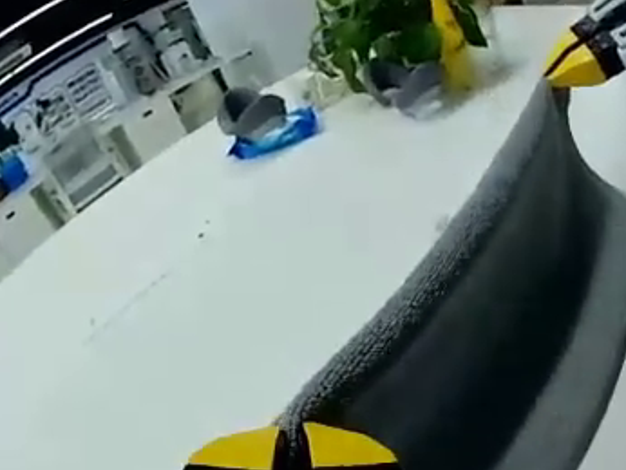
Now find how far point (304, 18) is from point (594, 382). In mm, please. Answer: 3560 mm or so.
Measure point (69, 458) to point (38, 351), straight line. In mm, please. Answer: Just about 244 mm.
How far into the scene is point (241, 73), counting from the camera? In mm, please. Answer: I'd estimate 3215 mm.
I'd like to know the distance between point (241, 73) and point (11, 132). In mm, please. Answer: Straight line: 3702 mm.
